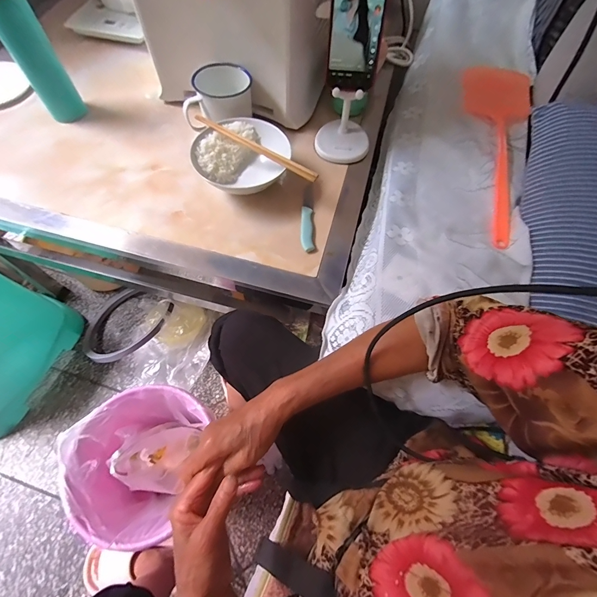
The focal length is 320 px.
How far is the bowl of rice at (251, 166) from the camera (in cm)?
53.8
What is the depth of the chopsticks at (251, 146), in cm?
50.5
